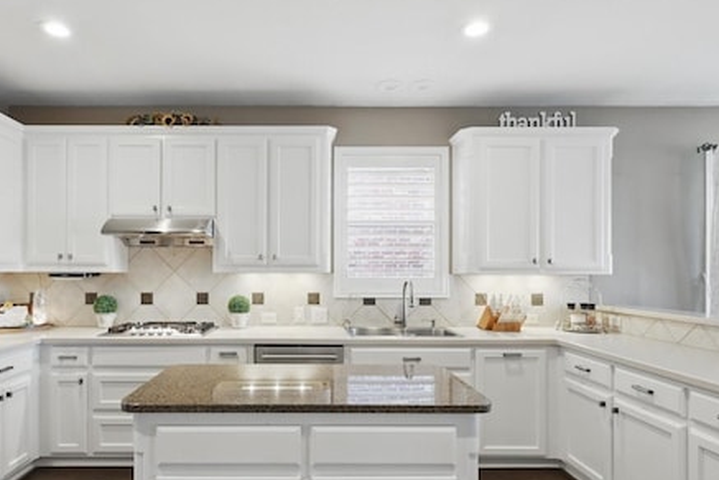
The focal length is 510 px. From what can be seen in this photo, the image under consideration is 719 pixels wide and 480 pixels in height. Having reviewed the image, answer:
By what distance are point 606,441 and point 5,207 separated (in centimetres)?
402

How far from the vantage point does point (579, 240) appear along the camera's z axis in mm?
3908

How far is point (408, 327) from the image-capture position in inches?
158

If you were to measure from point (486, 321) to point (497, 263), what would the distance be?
1.43 feet

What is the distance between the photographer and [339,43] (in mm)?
3009

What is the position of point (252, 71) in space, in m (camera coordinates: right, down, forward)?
(-0.71, -1.09, 3.35)

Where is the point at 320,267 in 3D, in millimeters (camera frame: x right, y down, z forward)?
(-300, 204, 3733)

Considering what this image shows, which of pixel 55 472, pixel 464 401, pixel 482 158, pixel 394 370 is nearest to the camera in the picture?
pixel 464 401

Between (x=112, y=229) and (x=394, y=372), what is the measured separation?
2.37m

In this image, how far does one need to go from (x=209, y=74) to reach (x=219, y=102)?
0.55m

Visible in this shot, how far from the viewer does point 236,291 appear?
3.95 meters

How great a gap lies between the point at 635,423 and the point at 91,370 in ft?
10.5

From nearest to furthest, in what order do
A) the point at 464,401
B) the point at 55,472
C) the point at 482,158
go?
1. the point at 464,401
2. the point at 55,472
3. the point at 482,158

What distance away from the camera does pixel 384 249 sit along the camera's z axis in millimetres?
4078

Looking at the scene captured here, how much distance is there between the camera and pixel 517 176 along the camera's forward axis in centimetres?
389

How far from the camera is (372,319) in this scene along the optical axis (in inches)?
159

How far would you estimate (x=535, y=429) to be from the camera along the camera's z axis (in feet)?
11.4

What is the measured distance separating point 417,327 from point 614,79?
2191mm

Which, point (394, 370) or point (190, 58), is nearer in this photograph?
point (394, 370)

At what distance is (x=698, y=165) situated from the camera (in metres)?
4.37

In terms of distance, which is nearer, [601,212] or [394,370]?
[394,370]

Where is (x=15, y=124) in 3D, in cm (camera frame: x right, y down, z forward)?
(-242, -82, 342)

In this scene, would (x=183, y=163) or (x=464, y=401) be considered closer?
(x=464, y=401)
